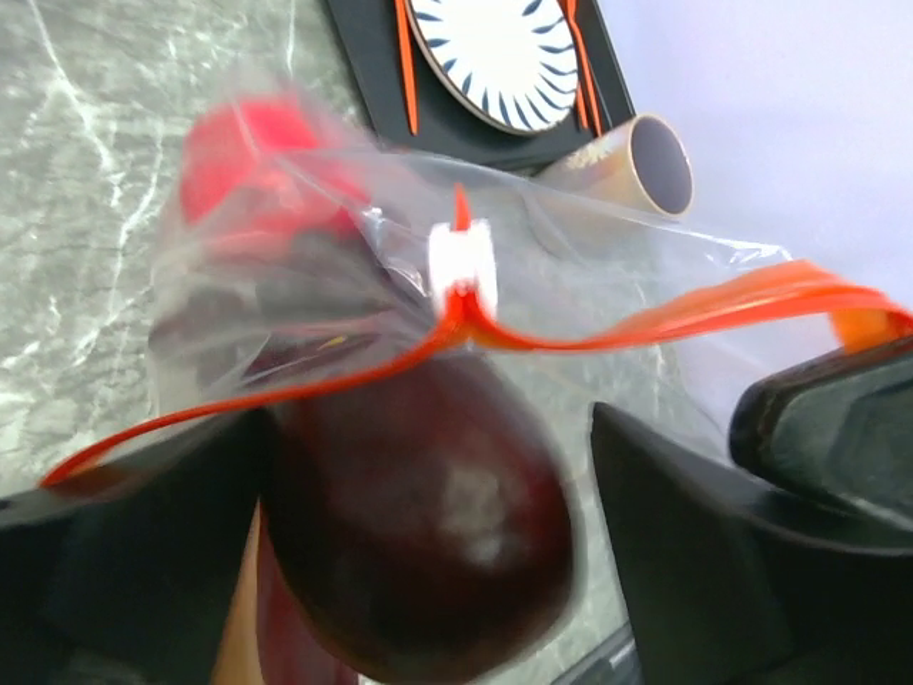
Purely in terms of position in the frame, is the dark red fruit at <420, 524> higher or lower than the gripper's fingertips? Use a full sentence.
The dark red fruit at <420, 524> is lower in the frame.

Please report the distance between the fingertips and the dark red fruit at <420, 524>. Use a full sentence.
Distance from the claw tips to the dark red fruit at <420, 524> is estimated at 0.039 m.

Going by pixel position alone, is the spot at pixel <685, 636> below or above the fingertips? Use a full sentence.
The spot at pixel <685, 636> appears below the fingertips in the 2D image.

